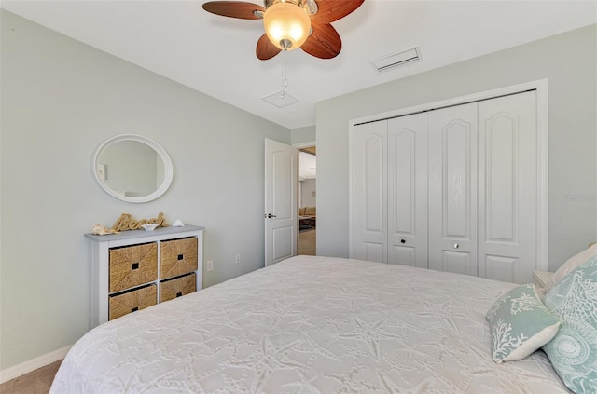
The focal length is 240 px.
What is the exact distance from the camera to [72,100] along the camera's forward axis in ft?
6.12

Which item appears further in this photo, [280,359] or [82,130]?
[82,130]

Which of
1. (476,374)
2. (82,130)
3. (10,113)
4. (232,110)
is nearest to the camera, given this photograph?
(476,374)

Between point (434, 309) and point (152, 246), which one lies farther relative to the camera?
point (152, 246)

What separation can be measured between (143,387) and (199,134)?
8.39 ft

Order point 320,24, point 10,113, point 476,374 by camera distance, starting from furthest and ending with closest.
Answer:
point 10,113 > point 320,24 > point 476,374

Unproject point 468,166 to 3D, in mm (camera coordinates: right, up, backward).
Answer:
(1529, 276, -2152)

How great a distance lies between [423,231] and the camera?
237 cm

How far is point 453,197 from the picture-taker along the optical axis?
2.22m

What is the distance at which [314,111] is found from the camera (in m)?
3.34

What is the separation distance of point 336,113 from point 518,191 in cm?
191

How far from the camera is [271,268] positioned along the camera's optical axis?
5.63 ft

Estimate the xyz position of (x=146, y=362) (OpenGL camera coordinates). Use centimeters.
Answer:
(-45, -50, -72)

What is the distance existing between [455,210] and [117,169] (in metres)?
3.08

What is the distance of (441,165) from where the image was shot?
7.47ft

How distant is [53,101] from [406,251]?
325 cm

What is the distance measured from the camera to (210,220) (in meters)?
2.88

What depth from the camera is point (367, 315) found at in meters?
1.02

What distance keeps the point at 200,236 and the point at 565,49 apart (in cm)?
340

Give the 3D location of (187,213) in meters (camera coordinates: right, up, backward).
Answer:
(-1.22, -0.18, -2.63)

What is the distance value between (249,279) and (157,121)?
75.3 inches

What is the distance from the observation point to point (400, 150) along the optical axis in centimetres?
249

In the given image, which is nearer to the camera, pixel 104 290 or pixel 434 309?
pixel 434 309
